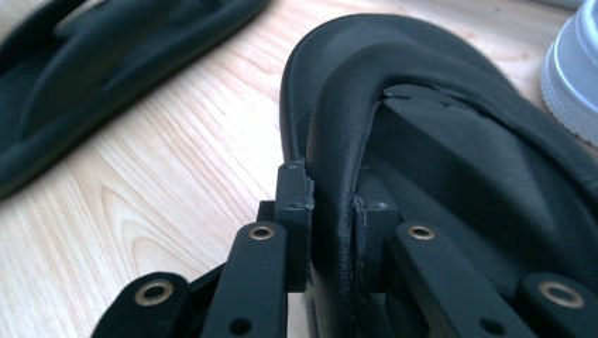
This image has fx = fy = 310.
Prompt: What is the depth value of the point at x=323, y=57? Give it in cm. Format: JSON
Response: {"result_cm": 17.7}

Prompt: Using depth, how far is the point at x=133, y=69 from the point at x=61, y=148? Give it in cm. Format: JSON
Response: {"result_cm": 6.8}

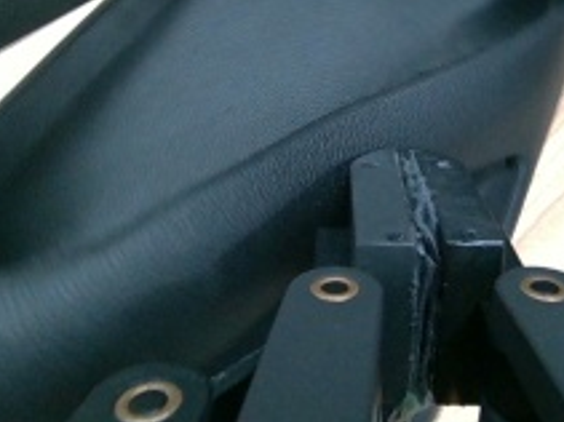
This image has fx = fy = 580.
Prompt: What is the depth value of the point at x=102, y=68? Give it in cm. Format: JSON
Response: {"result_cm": 13.6}

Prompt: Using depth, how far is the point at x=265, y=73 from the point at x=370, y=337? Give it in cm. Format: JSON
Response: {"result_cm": 9.9}

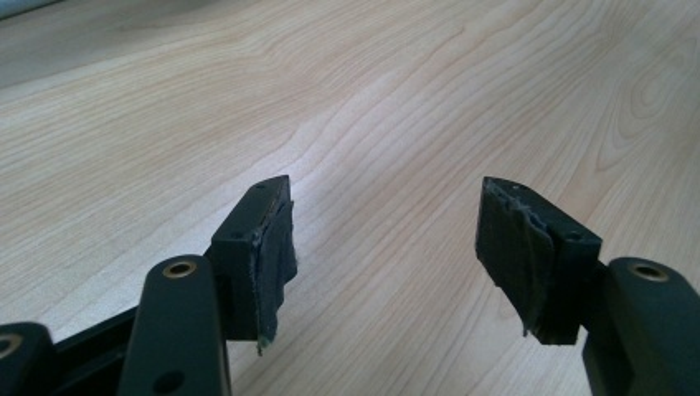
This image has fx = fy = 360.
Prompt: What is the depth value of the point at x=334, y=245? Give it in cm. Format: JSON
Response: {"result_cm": 15.6}

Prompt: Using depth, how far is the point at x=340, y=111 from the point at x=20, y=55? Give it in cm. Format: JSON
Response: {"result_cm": 14.5}

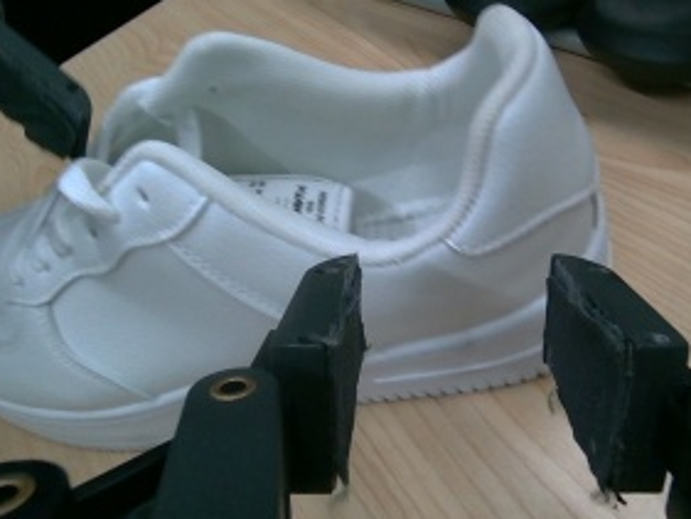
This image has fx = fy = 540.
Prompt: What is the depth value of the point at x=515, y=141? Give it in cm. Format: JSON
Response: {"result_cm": 11.5}

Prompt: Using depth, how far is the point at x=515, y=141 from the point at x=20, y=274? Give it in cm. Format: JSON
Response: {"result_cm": 16.5}

